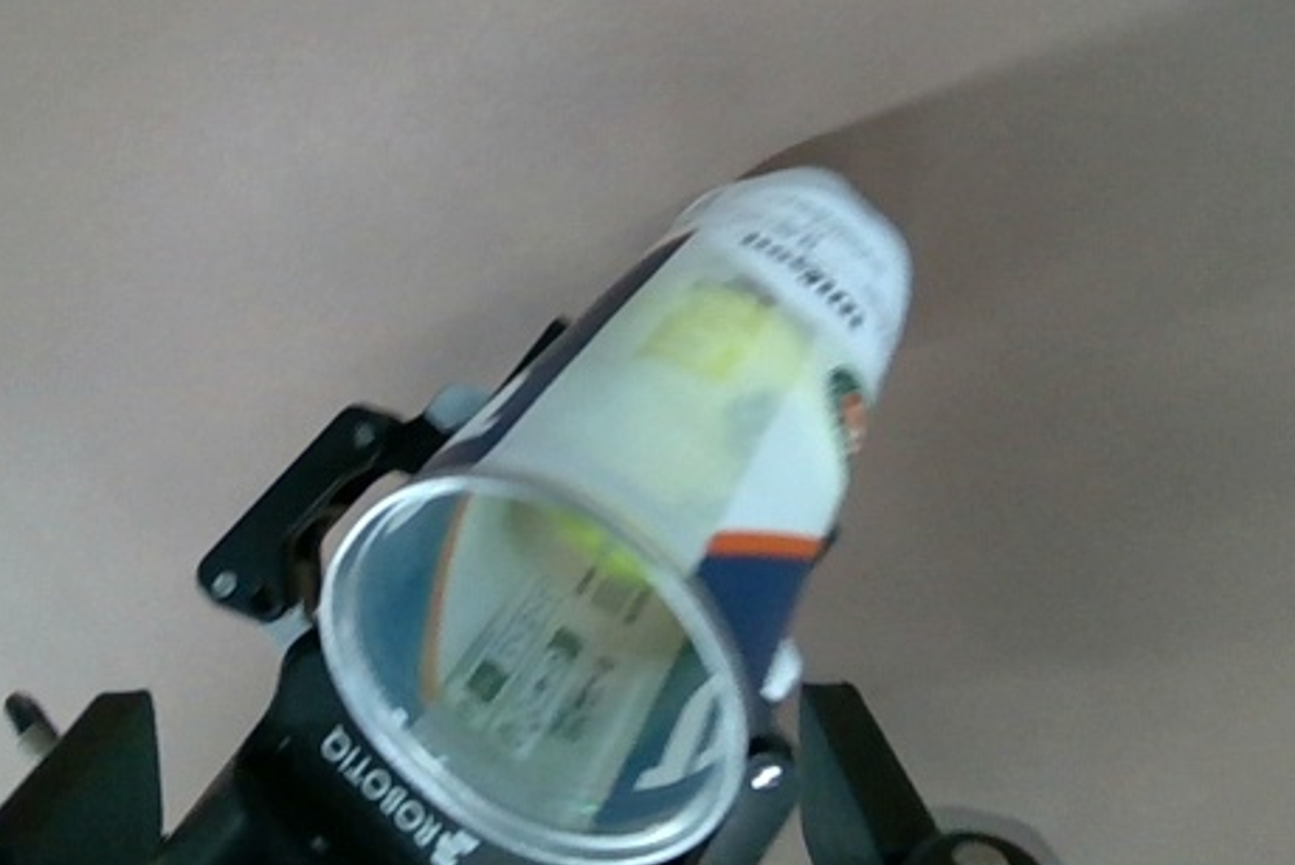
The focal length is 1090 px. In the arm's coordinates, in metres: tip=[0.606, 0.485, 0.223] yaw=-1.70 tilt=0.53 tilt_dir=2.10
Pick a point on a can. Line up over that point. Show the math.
Can: pixel (556, 615)
Going straight down, the gripper lands at: (807, 226)
Error right in the image ≈ -0.010 m
Error up in the image ≈ -0.023 m
Image right, in the arm's axes = (cos(yaw), sin(yaw)) = (cos(-1.70), sin(-1.70)) = (-0.129, -0.992)
Image up, in the arm's axes = (-sin(yaw), cos(yaw)) = (0.992, -0.129)
Move = error right × image right + error up × image up = -0.010 × (-0.129, -0.992) + (-0.023) × (0.992, -0.129) = (-0.022, 0.013) m
New position = tip + move = (0.606, 0.485) + (-0.022, 0.013) = (0.584, 0.498) m
Length of the move = √((-0.022)² + 0.013²) = 0.026 m
Lined up before the move (within 0.02 m)? 0.026 ≥ 0.02, so no
